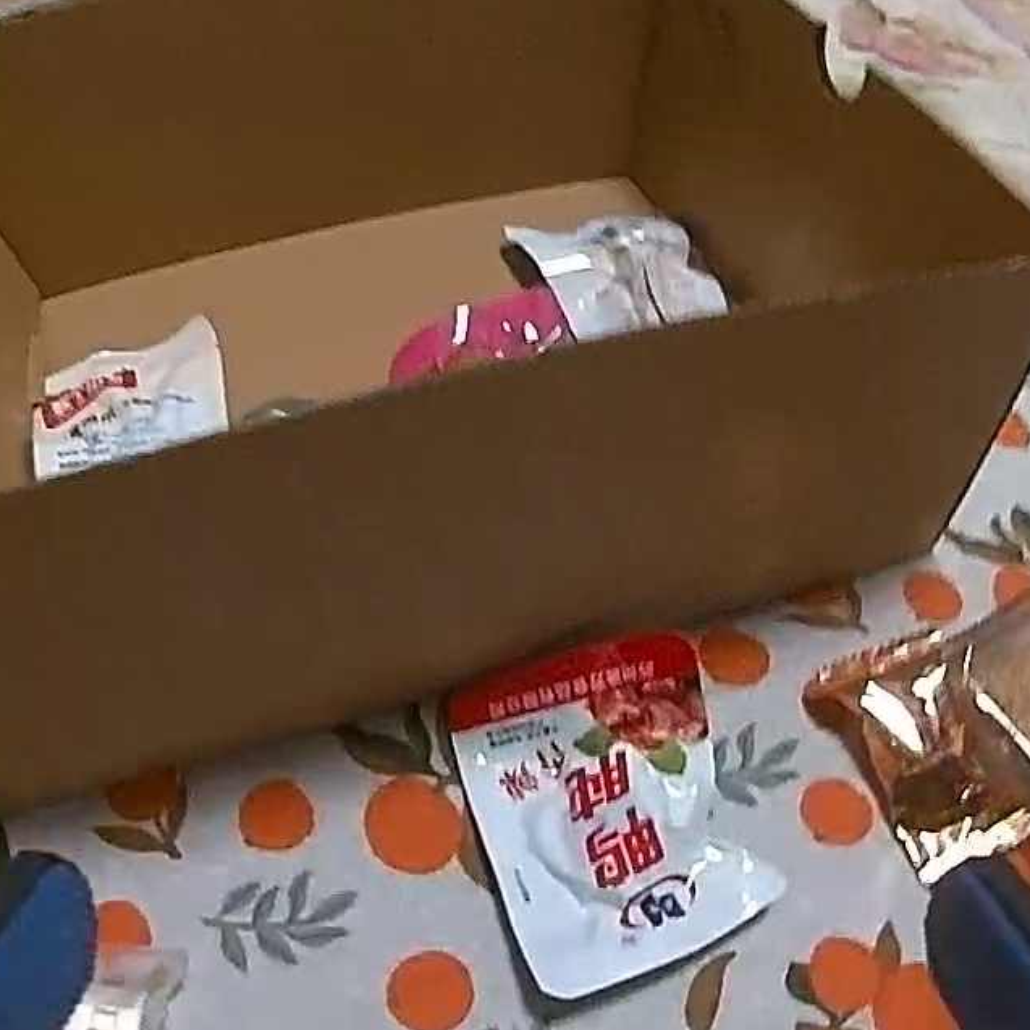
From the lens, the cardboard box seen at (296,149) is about 36 centimetres away.
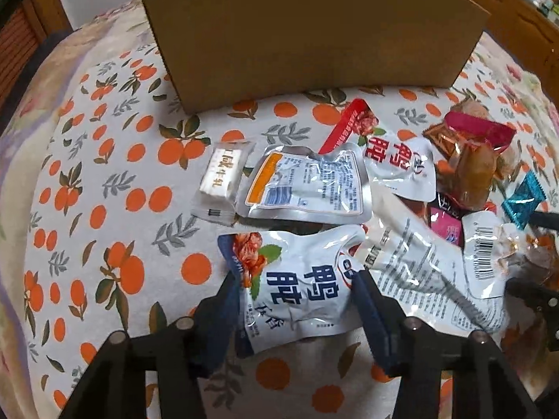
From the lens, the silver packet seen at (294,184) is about 16 centimetres away.
